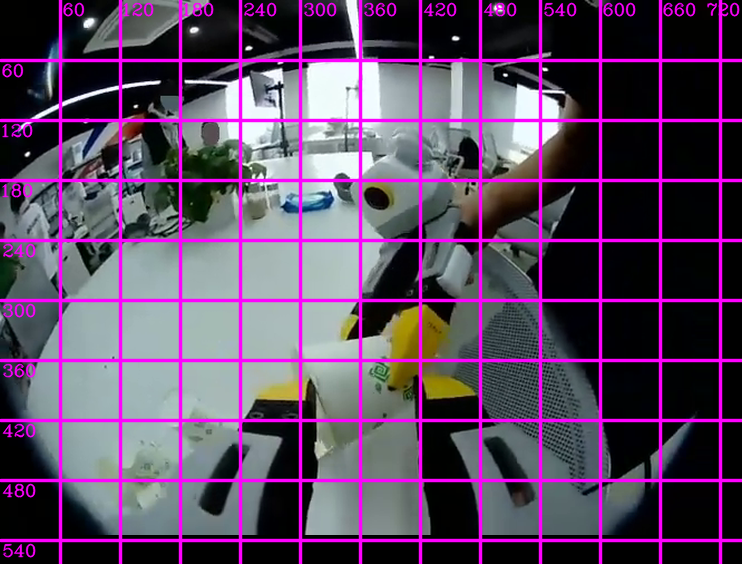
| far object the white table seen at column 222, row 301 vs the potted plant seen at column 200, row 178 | the potted plant |
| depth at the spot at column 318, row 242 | 59 cm |
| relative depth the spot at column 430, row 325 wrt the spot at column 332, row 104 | -425 cm |
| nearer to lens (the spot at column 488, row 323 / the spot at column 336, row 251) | the spot at column 488, row 323 |
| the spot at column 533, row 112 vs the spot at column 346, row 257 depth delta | 255 cm |
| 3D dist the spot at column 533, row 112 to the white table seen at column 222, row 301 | 565 cm |
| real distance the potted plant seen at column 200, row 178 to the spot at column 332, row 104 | 513 cm |
